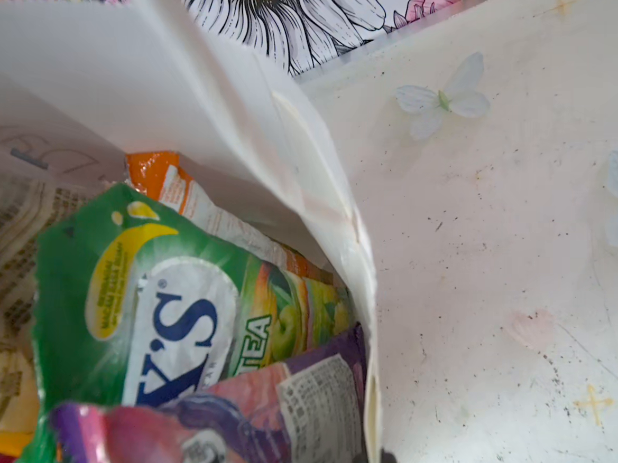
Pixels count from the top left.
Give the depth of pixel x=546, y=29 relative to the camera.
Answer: 357 mm
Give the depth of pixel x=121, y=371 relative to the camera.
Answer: 101 mm
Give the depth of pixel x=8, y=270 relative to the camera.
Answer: 125 mm
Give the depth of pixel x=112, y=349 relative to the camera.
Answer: 102 mm
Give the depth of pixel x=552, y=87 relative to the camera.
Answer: 329 mm
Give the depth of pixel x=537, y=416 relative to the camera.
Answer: 234 mm
